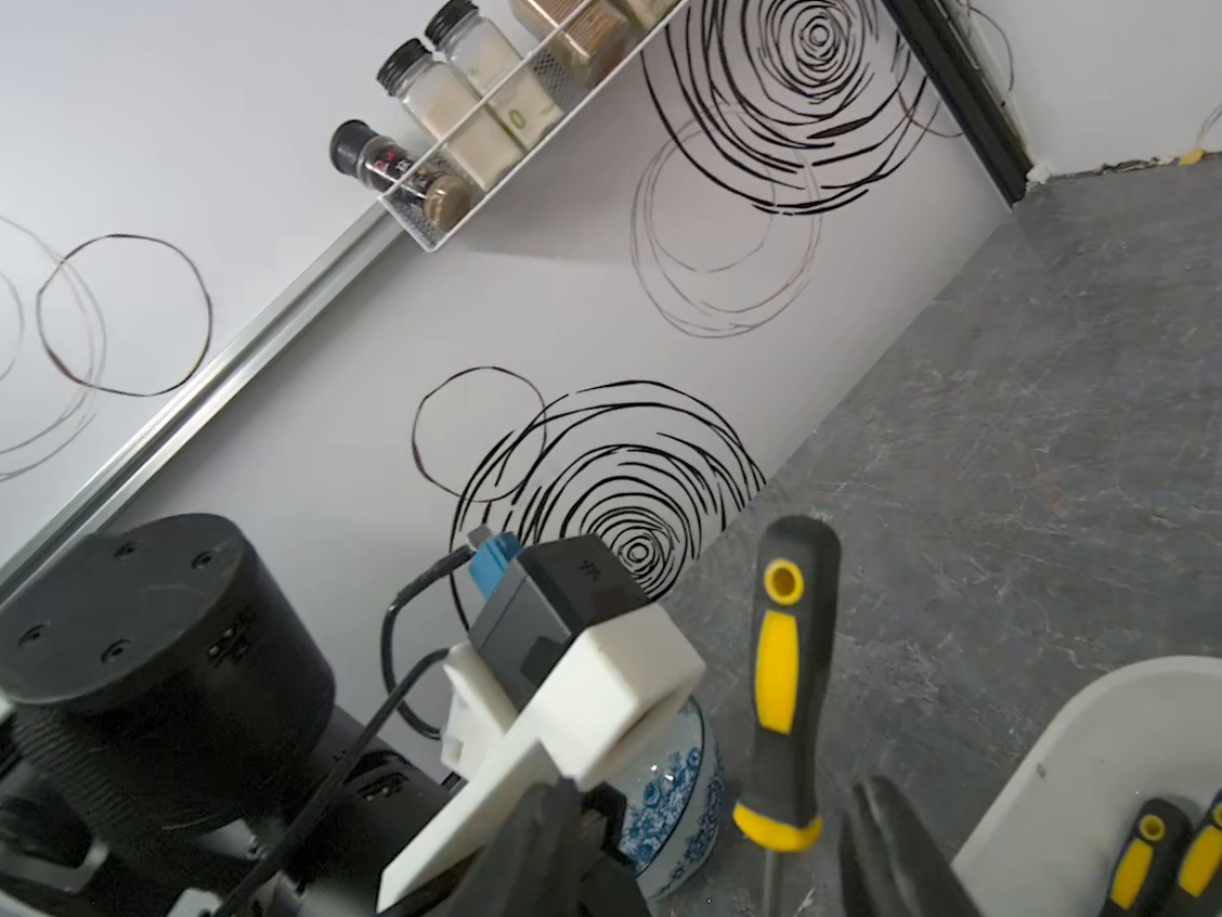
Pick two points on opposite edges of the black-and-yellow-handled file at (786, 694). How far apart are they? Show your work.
Real size ≈ 6.3 cm
Opposite edges: (774, 852), (800, 516)
Size in pixels = √((800 - 774)² + (852 - 516)²) = 337 px
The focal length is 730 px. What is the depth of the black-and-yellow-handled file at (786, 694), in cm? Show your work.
Depth = focal length · real size / size in pixels = 730 · 6.3 / 337 = 13.6 cm
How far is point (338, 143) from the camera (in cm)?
55.0
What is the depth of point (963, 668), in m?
0.39
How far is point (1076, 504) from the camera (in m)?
0.42
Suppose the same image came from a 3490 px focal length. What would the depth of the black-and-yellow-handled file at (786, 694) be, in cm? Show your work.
Depth = focal length · real size / size in pixels = 3490 · 6.3 / 337 = 65.2 cm
